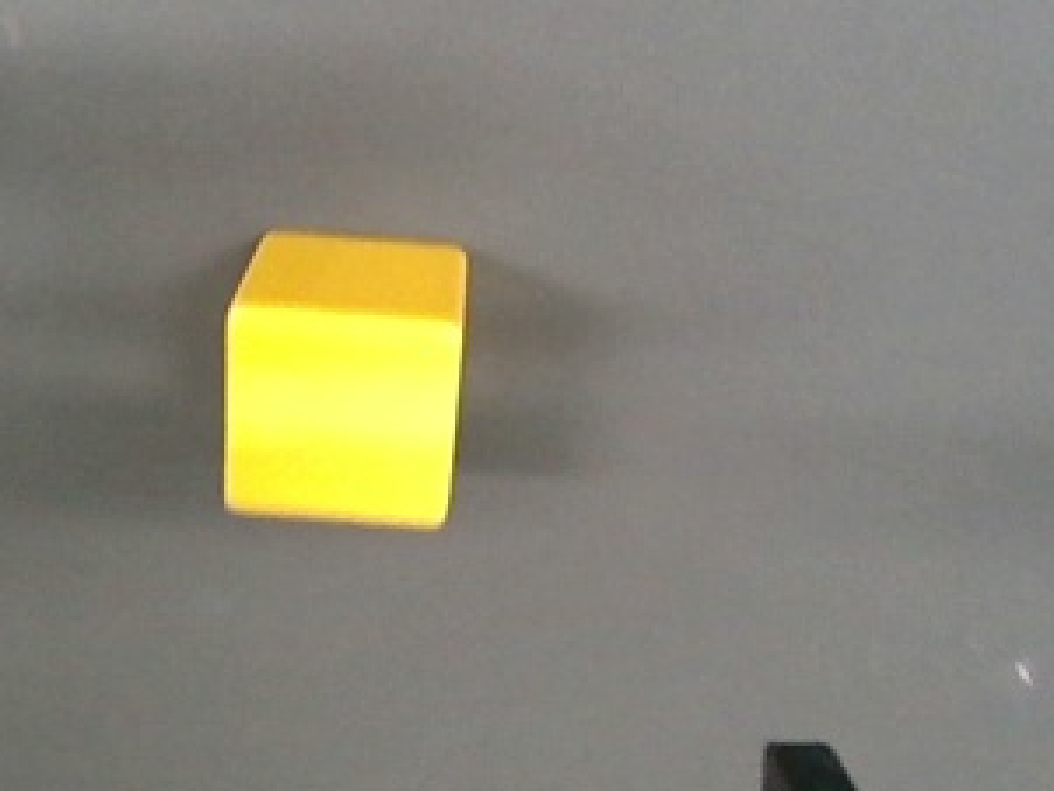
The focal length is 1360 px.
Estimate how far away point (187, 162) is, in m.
0.321
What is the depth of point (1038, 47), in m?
0.307
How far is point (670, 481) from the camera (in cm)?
34.8
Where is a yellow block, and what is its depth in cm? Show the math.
Position in the image: (344, 327)
Endpoints: (224, 368), (458, 388)
Span in pixels = √((458 - 224)² + (388 - 368)²) = 235 px
Actual span ≈ 4.7 cm
Depth = focal length × actual span / span in pixels = 1360 × 4.7 / 235 = 27.2 cm
